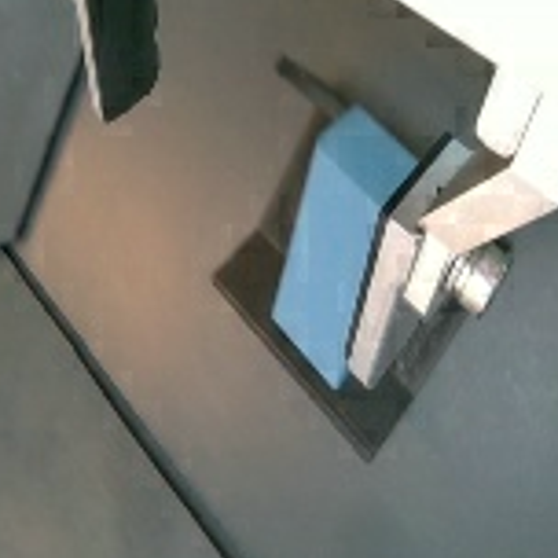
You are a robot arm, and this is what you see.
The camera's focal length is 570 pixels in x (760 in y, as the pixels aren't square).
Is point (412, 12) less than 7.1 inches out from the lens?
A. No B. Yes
A
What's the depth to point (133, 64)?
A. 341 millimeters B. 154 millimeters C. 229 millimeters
B
